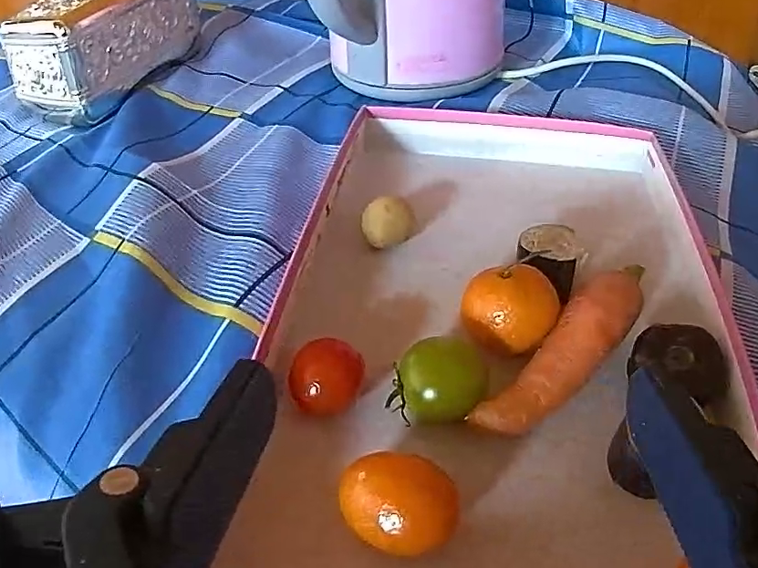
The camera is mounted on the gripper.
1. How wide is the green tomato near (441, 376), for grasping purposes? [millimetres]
~34 millimetres.
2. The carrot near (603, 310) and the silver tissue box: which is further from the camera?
The silver tissue box.
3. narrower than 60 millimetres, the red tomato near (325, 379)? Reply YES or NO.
YES.
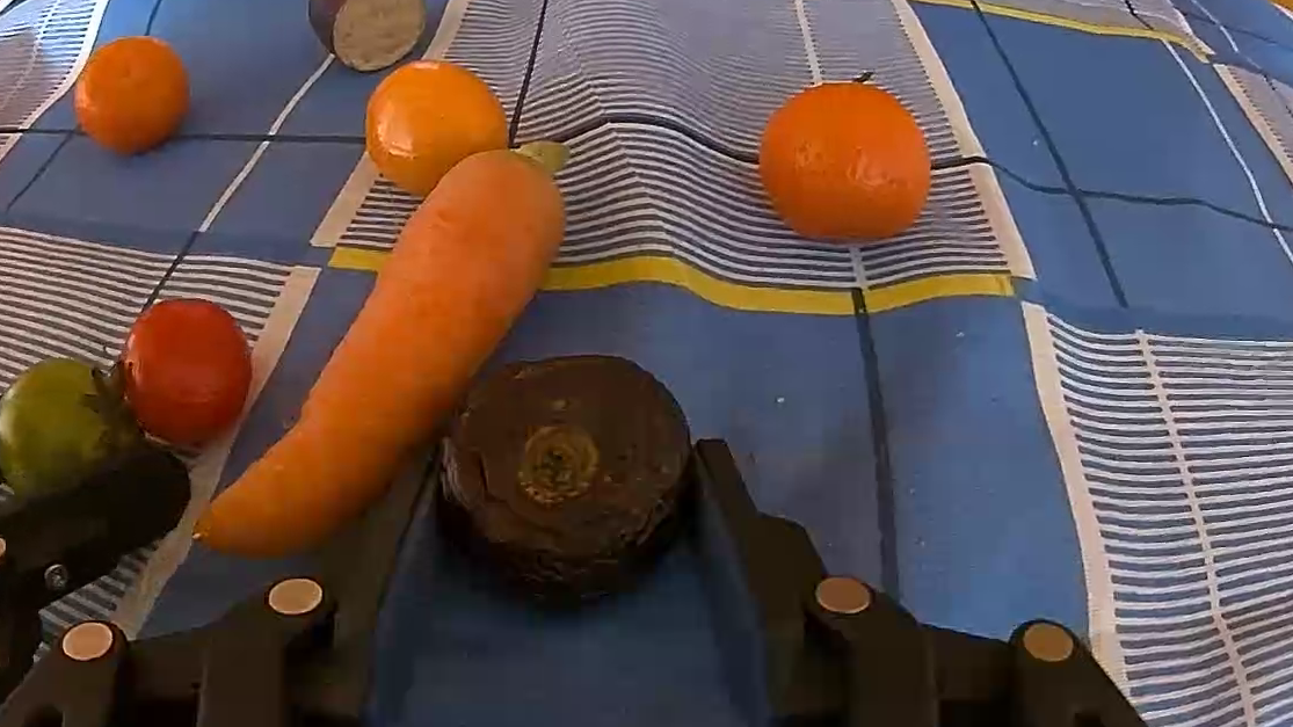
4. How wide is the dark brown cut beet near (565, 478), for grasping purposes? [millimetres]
~38 millimetres.
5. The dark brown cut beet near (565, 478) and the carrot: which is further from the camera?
The carrot.
